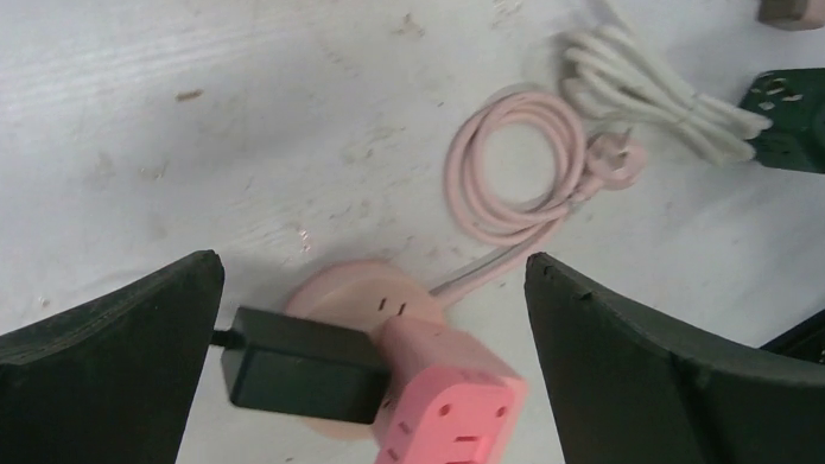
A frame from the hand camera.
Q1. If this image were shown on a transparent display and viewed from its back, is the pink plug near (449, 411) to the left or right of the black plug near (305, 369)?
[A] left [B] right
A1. A

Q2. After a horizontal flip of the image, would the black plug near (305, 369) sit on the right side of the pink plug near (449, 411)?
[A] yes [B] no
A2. A

